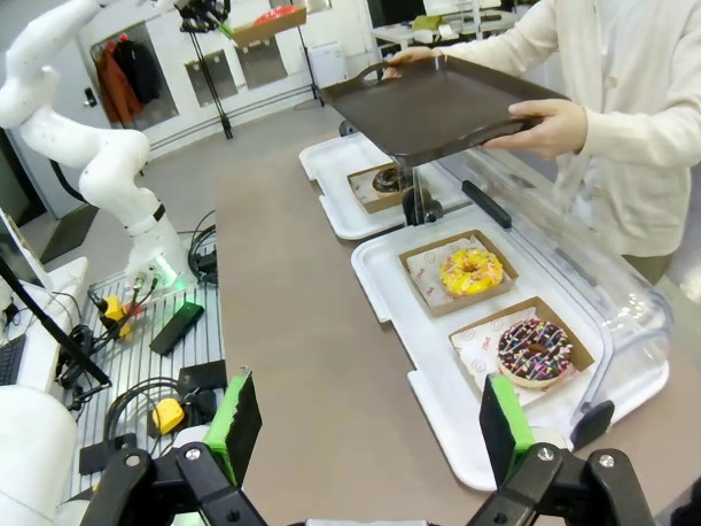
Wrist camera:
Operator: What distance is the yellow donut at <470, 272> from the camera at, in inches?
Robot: 23.2 in
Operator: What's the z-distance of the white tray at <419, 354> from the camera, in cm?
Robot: 53.3 cm
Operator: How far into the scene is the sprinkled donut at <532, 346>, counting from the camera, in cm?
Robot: 46.3 cm
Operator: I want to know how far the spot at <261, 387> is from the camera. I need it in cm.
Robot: 56.1 cm
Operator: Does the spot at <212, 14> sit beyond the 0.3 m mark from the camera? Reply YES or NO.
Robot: YES
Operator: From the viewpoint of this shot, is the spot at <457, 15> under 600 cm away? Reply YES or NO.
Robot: YES
